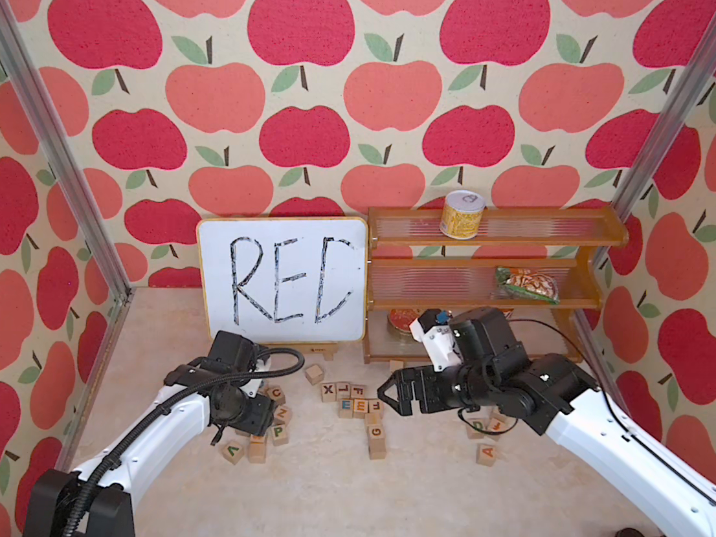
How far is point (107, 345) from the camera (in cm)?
118.2
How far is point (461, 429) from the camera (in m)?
0.979
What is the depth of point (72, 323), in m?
1.037
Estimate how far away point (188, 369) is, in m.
0.644
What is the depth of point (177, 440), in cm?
55.3
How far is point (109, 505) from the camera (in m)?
0.429
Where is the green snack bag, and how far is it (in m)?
(530, 282), 0.955 m
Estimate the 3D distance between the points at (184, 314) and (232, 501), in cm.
49.1
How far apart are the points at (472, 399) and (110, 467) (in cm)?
43.5
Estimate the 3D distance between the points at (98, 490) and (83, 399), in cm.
71.3
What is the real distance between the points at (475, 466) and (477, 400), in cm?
37.5
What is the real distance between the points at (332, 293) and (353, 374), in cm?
19.4
